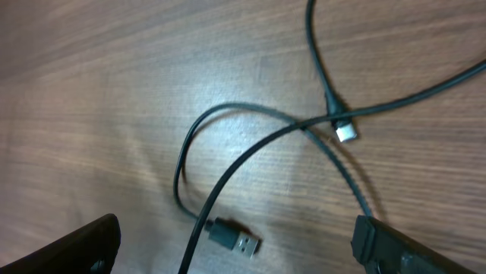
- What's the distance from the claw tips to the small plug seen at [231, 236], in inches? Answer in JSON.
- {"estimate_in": 2.4}
